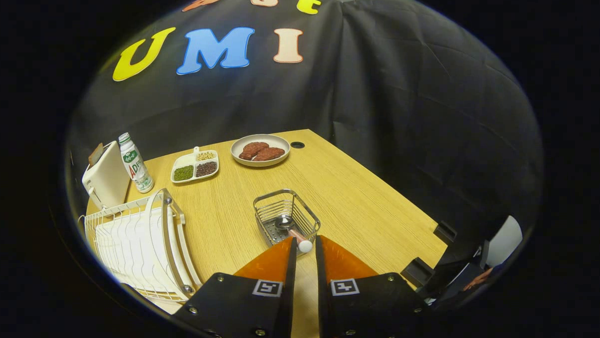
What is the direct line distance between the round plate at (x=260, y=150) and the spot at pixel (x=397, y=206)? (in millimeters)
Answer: approximately 457 mm
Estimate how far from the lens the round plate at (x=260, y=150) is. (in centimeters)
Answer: approximately 53.7 cm
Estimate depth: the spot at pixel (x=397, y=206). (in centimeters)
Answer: approximately 33.6 cm
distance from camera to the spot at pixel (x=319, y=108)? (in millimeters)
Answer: approximately 939 mm
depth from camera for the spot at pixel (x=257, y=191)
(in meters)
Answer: approximately 0.383 m
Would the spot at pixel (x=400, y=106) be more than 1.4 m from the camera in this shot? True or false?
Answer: false
